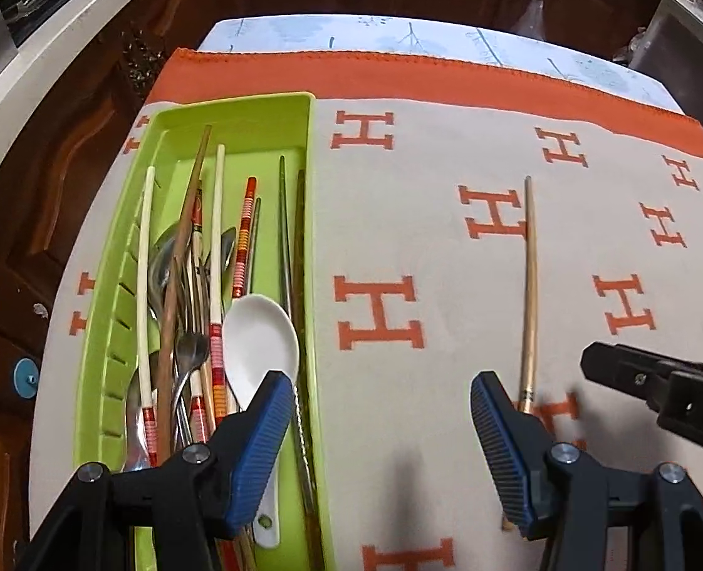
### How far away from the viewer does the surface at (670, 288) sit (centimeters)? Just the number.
23

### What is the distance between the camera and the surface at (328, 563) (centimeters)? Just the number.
12

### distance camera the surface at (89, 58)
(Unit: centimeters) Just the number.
31

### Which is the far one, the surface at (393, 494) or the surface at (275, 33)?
surface at (275, 33)

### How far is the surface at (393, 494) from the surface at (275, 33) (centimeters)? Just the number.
45

